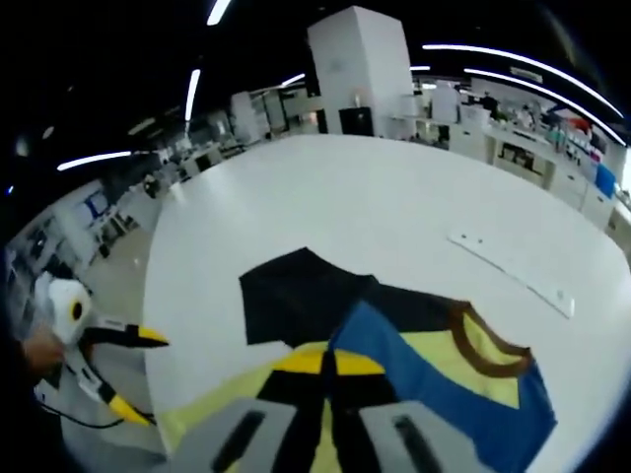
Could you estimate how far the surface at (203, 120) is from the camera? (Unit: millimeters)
Depth: 3876mm.

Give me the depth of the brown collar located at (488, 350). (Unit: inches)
Roughly 6.5in from the viewpoint.

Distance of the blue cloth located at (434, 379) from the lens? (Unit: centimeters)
That's 16.5cm.

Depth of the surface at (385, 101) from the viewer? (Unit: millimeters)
It's 2049mm away.

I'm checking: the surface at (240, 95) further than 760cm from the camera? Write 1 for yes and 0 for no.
0

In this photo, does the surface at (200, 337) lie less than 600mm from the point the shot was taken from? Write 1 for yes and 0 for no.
1

